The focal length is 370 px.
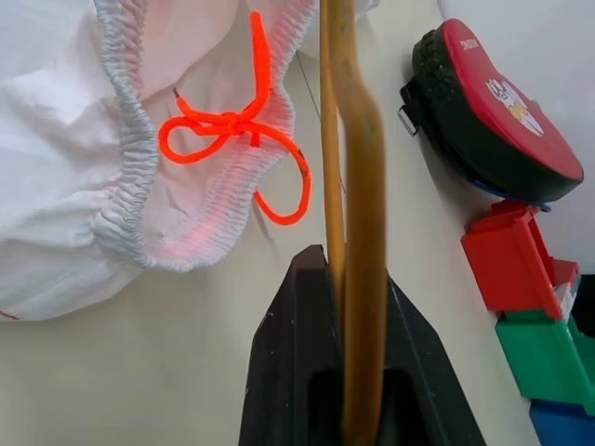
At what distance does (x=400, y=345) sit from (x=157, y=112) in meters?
0.156

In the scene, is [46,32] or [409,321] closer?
[409,321]

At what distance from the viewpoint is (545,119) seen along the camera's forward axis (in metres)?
0.458

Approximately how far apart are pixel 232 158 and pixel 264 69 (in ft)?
0.121

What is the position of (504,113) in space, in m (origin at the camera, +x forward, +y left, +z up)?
(0.369, -0.216, 0.112)

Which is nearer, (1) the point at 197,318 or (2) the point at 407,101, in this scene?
(1) the point at 197,318

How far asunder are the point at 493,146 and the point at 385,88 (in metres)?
0.130

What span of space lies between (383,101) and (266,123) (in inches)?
11.31

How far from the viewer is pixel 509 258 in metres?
0.405

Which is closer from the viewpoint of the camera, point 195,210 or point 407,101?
point 195,210

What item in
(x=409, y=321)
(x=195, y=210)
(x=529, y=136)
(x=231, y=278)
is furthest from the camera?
(x=529, y=136)

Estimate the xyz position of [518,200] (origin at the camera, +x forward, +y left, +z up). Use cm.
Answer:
(38.9, -24.1, 2.6)

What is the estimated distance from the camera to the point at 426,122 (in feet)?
1.385

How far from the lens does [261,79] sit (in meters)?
0.137

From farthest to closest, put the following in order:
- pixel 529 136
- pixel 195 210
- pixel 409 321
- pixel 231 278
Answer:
pixel 529 136 → pixel 231 278 → pixel 195 210 → pixel 409 321

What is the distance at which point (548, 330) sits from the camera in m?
0.401

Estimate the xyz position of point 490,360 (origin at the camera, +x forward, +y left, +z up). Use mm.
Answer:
(421, -229, -157)

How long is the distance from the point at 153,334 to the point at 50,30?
0.505 feet

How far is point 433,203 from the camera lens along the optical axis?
1.373ft

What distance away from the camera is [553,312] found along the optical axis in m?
0.388

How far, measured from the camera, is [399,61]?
1.462 feet

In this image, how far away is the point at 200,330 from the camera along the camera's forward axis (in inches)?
7.74
